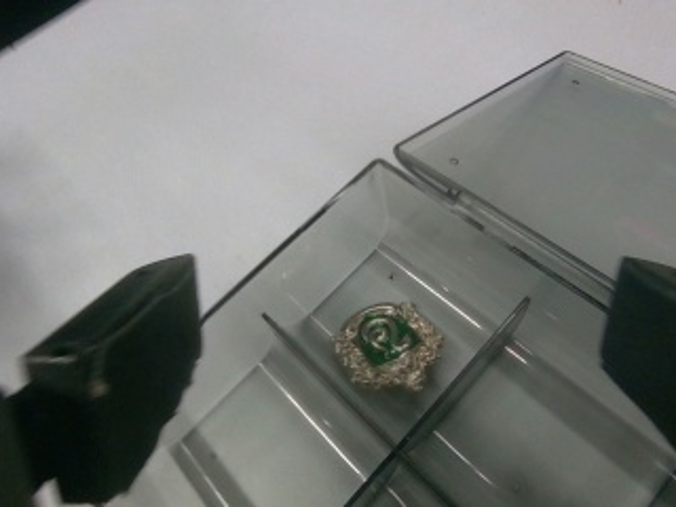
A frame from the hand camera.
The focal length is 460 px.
Operator: Looking at the brooch at (387,343), how wide is it, in inches? Digits only.
Robot: 1.4
Operator: Who's closer to the camera, the lid at (586,161) or the brooch at (387,343)?
Robot: brooch
